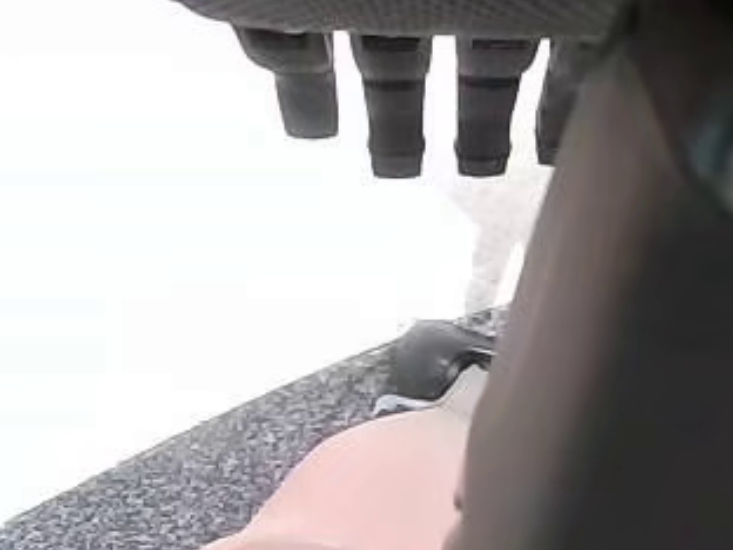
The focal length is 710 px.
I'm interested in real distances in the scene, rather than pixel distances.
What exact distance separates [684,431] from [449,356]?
0.415 metres

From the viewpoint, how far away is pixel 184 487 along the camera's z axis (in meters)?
0.509

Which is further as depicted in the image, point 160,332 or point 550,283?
point 160,332

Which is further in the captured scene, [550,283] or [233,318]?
[233,318]

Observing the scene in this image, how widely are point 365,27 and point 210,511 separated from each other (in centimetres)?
47.0

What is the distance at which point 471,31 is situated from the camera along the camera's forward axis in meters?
0.084

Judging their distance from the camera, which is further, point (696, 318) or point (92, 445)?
point (92, 445)

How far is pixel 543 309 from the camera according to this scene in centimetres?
7.2

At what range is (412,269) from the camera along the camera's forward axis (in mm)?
499

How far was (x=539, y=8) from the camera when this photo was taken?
7.3 cm

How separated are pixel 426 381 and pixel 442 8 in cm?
41.4

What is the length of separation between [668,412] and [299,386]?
1.484 ft

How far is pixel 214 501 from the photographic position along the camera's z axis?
506mm

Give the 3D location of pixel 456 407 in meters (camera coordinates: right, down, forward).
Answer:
(0.056, 0.080, 0.433)

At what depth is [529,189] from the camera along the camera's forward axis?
1.621ft

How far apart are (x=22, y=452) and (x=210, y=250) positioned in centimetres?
18.5

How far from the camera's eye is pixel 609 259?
0.205 ft

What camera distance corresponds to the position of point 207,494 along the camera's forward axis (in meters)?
0.506

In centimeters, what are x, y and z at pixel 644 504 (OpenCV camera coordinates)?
(2.6, 2.1, 6.7)

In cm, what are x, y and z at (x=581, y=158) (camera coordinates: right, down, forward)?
(2.1, -1.1, 6.7)
